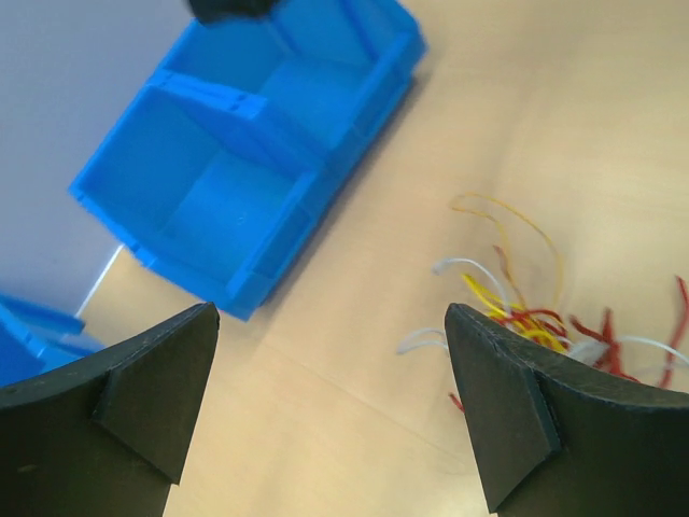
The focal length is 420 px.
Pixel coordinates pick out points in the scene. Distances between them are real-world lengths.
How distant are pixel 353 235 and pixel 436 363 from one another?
137 millimetres

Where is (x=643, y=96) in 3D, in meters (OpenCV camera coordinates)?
(0.216, -0.123, 0.304)

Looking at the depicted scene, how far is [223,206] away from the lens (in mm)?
479

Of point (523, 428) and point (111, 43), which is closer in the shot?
point (523, 428)

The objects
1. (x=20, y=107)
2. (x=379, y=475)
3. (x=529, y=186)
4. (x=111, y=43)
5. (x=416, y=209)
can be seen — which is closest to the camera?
(x=379, y=475)

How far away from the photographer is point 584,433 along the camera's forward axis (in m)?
0.07

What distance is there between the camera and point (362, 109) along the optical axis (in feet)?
1.21

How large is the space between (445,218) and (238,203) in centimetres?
23.9

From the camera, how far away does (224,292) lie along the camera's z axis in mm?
343

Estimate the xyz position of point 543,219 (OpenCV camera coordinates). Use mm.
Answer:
(142, -33, 304)

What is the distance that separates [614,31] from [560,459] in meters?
0.39

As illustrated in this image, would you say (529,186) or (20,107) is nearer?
(529,186)

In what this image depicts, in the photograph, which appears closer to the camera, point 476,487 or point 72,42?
point 476,487

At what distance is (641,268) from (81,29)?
0.58m

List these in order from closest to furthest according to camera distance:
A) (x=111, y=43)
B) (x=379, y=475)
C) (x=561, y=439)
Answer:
(x=561, y=439) → (x=379, y=475) → (x=111, y=43)

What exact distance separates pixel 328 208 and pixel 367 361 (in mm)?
154

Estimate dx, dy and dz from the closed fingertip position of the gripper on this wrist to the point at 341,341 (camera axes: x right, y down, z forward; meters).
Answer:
(0.001, 0.047, 0.194)

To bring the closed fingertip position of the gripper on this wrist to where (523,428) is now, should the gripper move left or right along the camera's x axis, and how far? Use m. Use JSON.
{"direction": "right", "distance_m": 0.043}

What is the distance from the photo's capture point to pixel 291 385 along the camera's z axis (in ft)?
1.15

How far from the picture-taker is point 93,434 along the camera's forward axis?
3.09 inches

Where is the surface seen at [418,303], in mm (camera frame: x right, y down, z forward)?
(54, 30, 325)

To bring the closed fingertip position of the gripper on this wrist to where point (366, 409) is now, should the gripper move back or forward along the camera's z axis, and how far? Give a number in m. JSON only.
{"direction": "forward", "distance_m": 0.163}

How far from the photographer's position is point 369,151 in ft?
1.34

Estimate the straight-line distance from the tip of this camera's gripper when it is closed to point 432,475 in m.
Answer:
0.18

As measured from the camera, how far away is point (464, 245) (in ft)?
1.07

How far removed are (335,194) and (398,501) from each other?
0.26 meters

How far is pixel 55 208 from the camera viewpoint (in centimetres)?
49.3
